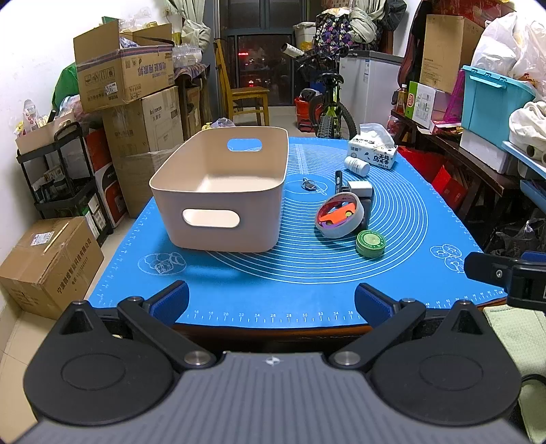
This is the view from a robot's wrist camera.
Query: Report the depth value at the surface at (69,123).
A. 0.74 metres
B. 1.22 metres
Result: A
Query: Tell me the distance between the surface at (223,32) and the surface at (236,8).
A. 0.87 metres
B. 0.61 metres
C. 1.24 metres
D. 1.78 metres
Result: B
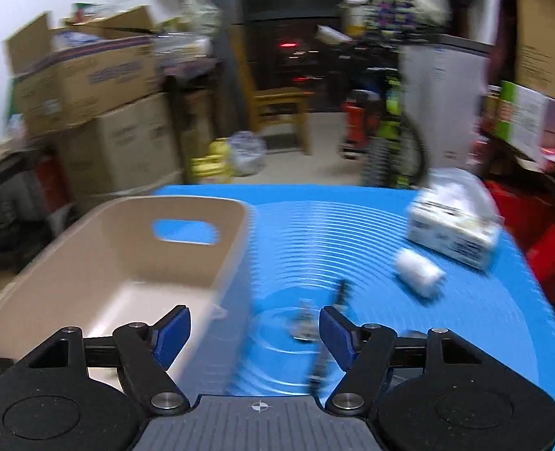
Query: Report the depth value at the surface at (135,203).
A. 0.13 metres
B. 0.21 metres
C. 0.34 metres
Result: C
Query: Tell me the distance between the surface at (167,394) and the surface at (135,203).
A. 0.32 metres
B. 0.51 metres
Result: A
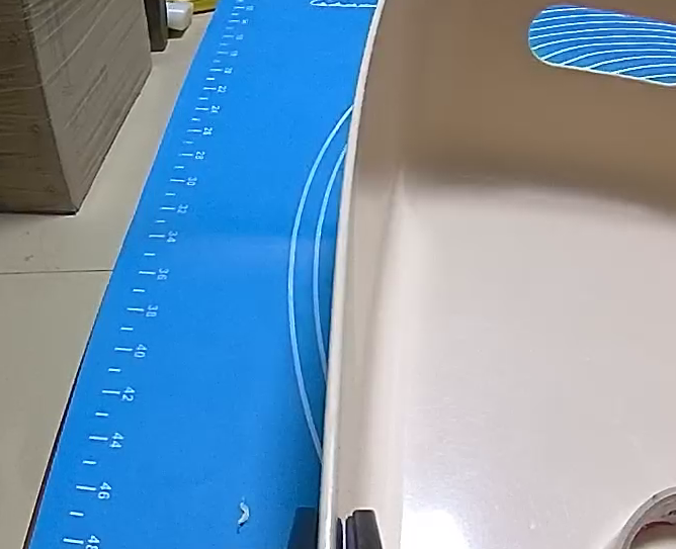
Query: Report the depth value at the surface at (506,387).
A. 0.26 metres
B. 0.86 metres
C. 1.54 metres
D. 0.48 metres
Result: A
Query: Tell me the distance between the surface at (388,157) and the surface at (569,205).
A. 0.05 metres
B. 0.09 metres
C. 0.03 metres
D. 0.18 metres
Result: B
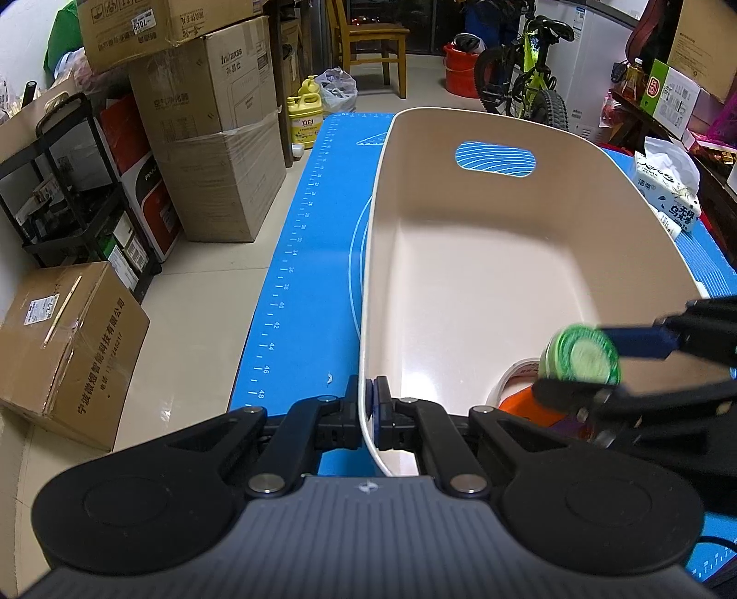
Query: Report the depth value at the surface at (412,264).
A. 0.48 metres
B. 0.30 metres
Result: B
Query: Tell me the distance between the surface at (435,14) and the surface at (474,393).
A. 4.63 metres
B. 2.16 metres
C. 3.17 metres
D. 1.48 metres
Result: C
